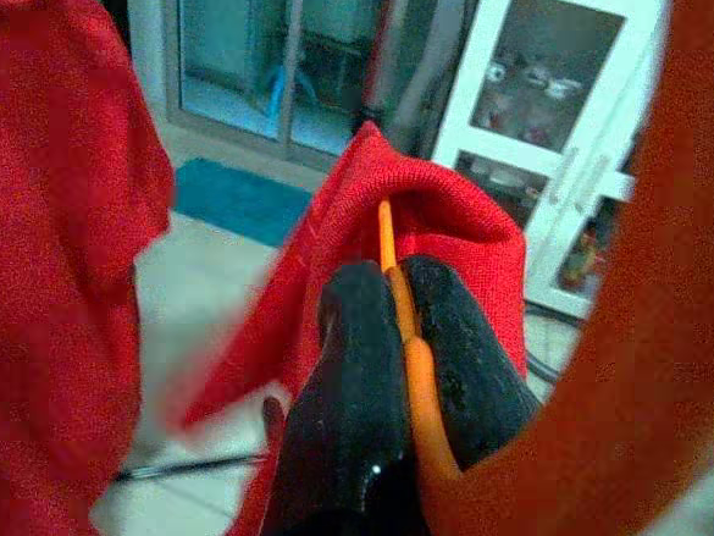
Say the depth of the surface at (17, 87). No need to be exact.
Depth: 35 centimeters.
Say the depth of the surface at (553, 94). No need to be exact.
Depth: 98 centimeters.
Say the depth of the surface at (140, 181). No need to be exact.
Depth: 52 centimeters.
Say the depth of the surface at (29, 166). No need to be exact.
Depth: 38 centimeters.
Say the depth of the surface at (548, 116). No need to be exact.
Depth: 100 centimeters.
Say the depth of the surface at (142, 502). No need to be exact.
Depth: 81 centimeters.
